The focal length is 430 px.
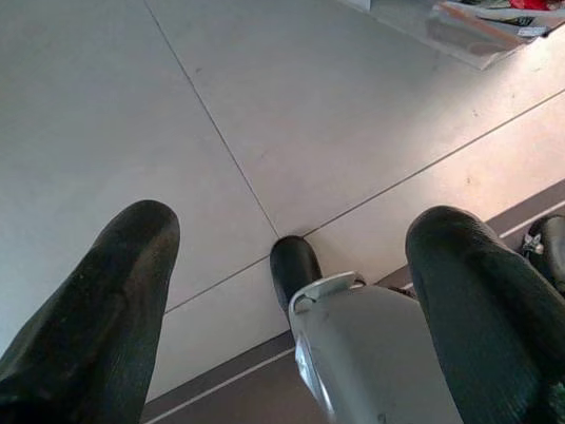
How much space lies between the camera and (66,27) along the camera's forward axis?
0.615 meters

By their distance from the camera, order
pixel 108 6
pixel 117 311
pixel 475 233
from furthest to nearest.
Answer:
pixel 108 6, pixel 475 233, pixel 117 311

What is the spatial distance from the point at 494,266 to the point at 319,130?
0.568m

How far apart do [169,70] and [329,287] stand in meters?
0.383

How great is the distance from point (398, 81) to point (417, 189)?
15.8cm

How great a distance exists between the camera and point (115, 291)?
2.59 inches

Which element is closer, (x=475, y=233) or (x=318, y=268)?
(x=475, y=233)

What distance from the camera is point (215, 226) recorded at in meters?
0.630

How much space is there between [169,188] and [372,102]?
12.61 inches

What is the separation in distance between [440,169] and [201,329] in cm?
42.3

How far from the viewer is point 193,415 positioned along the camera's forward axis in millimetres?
634

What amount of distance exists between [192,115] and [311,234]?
24.7 centimetres

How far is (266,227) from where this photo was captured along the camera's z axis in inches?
24.86

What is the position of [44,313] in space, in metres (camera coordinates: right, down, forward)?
(-0.035, 0.015, 0.062)

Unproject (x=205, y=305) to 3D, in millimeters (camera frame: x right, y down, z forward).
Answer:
(-115, 138, 634)

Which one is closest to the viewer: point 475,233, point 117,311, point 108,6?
point 117,311

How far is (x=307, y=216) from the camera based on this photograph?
632 millimetres

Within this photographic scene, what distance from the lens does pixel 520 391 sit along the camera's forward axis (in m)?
0.062

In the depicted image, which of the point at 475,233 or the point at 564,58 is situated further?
the point at 564,58

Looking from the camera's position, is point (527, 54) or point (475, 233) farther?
point (527, 54)

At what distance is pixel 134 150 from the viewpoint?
2.029ft

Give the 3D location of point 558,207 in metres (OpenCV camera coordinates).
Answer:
(0.416, -0.007, 0.663)

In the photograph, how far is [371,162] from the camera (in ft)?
2.070
